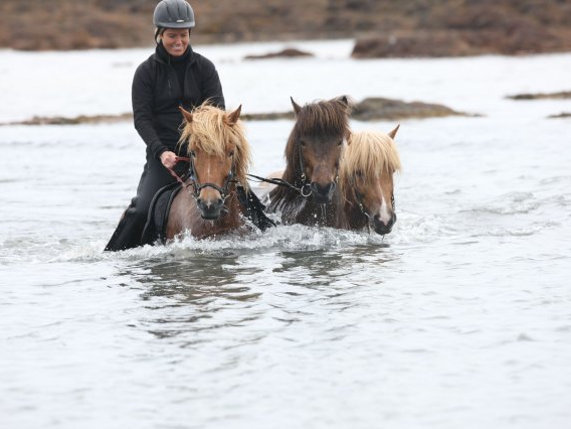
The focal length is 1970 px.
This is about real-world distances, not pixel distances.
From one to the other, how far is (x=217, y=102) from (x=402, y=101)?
39514 mm

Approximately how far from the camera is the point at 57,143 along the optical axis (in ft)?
165

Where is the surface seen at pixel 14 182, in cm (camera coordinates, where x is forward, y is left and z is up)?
(3631, 500, 59)

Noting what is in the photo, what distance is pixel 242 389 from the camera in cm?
1186

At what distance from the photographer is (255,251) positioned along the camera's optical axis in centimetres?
1989

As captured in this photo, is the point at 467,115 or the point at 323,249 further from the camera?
the point at 467,115

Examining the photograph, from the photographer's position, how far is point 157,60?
18.7 meters

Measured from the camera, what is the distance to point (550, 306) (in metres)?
15.3

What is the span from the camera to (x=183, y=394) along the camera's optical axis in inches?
461

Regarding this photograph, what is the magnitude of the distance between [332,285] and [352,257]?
231cm

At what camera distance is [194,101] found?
19010 millimetres

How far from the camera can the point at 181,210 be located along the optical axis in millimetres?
18650

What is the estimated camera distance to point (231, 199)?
59.6 feet

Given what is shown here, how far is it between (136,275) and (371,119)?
3590 centimetres

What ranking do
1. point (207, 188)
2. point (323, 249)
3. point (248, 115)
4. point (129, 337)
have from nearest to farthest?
point (129, 337) < point (207, 188) < point (323, 249) < point (248, 115)

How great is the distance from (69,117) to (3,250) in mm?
42066

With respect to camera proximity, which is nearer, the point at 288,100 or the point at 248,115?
the point at 248,115

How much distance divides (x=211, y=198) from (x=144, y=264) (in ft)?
9.32

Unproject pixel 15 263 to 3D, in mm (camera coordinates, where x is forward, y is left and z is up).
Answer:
(20527, 2819, -509)

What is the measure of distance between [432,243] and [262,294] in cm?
550

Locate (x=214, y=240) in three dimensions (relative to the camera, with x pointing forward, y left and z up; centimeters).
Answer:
(1853, 67, -24)

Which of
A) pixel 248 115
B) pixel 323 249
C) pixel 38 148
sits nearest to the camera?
pixel 323 249
